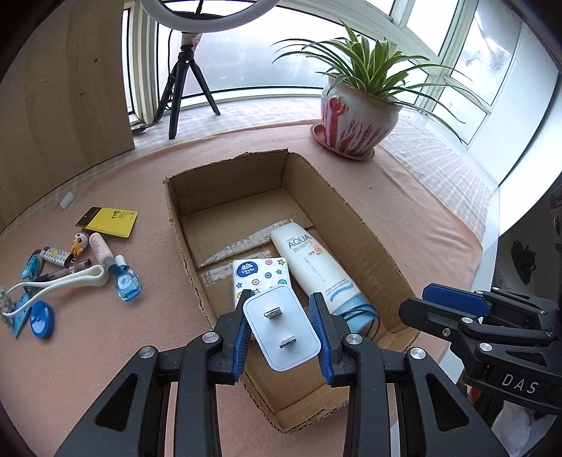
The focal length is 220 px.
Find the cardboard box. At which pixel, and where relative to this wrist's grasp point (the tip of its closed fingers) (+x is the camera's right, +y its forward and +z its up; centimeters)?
(354,218), offset (7.9, 9.5, 5.6)

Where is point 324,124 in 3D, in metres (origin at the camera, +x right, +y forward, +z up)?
(0.088, 0.398, 0.234)

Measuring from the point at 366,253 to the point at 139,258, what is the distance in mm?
262

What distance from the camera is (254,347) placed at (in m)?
0.190

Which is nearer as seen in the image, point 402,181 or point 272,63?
point 402,181

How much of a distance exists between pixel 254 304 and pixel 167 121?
0.511 meters

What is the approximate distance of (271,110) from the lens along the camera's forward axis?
501 mm

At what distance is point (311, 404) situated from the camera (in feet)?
0.474

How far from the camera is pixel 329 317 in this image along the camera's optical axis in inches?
3.59

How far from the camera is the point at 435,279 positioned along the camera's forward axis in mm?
277

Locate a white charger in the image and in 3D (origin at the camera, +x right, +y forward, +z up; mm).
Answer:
(283, 328), at (1, 90, -40)

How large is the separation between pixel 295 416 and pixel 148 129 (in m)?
0.566

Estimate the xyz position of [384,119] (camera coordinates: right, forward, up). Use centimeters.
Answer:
(18.7, 31.8, 21.6)

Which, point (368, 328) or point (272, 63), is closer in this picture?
point (368, 328)

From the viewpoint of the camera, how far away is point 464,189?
0.516 m

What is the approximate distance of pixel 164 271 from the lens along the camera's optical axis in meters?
0.217

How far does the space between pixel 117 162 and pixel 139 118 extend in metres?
0.176

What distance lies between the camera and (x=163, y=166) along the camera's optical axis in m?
0.310

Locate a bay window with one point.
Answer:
(245, 49)

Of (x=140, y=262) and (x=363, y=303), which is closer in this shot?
(x=363, y=303)
